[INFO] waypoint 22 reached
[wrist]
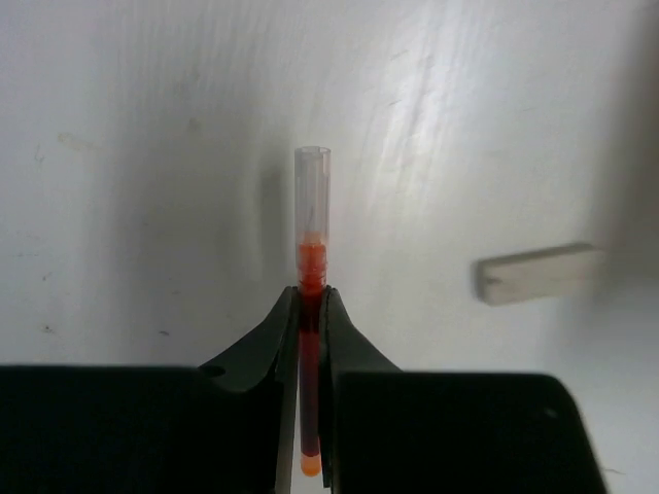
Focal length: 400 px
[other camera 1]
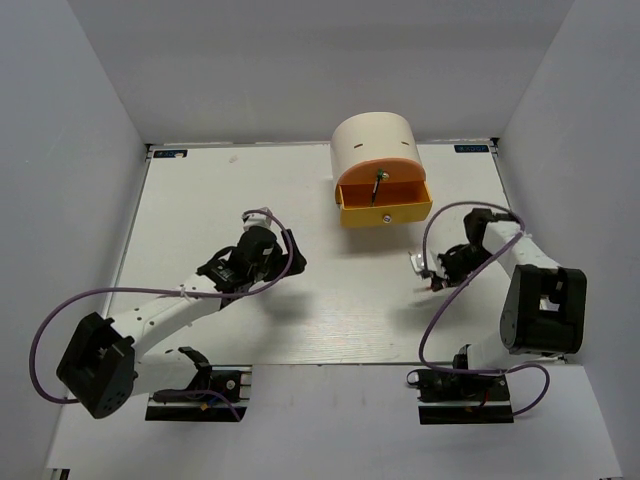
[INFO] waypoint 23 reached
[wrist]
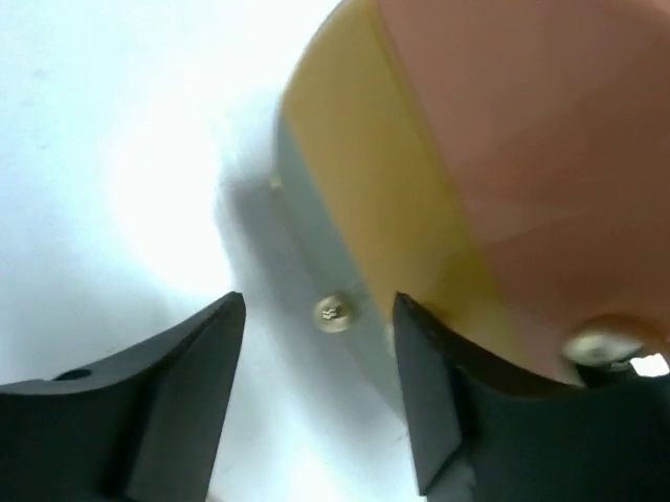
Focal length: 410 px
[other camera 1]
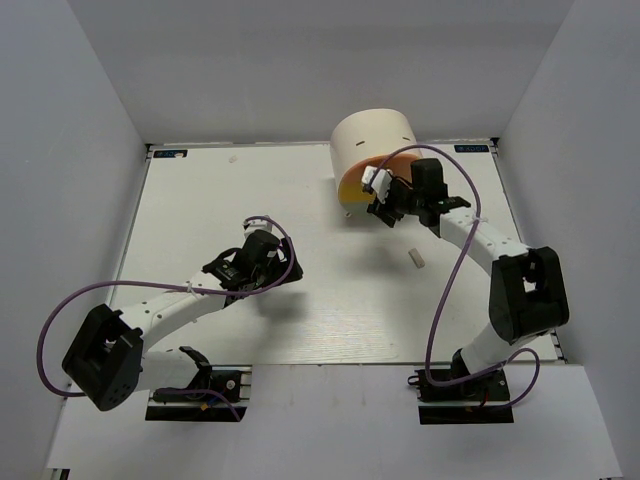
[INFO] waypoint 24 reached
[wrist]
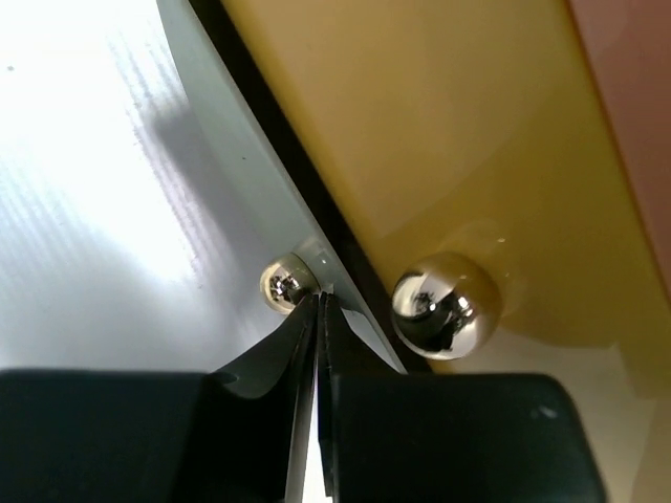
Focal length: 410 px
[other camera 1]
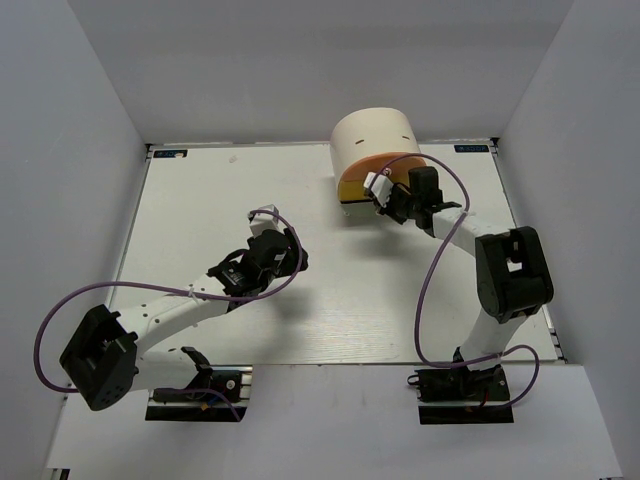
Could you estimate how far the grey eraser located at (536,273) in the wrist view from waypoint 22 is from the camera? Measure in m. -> roughly 0.188 m
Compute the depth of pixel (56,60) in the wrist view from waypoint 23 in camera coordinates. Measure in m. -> roughly 0.230 m
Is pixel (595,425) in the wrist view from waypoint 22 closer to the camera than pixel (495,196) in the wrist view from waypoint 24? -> no
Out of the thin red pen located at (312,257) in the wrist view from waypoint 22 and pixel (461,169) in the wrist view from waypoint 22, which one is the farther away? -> pixel (461,169) in the wrist view from waypoint 22
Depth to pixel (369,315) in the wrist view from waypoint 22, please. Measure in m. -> roughly 0.193 m
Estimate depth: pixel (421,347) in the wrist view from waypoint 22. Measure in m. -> roughly 0.199 m
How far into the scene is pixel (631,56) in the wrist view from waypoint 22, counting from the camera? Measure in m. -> roughly 0.162 m
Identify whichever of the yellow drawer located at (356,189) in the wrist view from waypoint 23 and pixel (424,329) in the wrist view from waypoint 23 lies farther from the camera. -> the yellow drawer located at (356,189) in the wrist view from waypoint 23
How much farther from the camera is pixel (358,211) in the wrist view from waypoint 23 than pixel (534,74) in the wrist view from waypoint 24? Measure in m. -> 0.089 m
